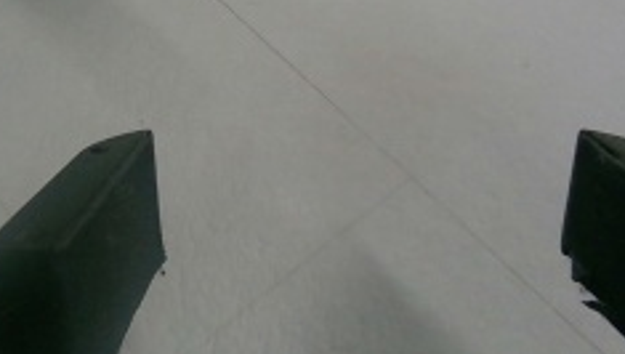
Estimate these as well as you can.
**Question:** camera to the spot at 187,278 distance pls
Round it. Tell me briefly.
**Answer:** The range from the camera to the spot at 187,278 is 6 in.

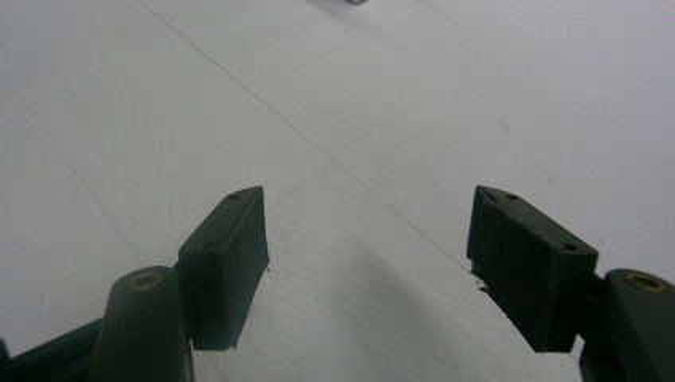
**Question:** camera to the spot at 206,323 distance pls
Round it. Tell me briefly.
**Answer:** The range from the camera to the spot at 206,323 is 3 in.

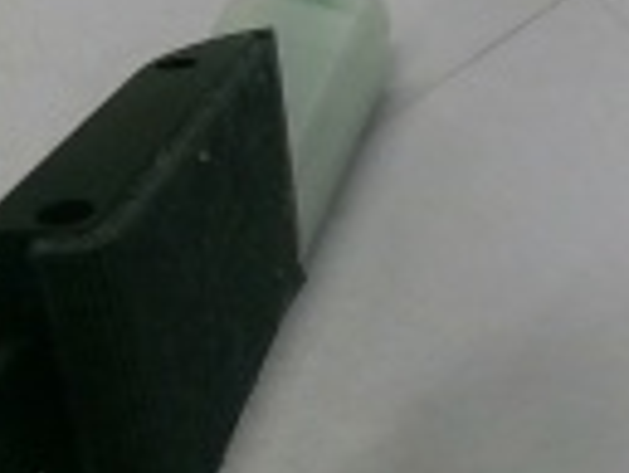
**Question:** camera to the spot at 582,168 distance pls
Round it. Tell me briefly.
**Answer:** The range from the camera to the spot at 582,168 is 6 in.

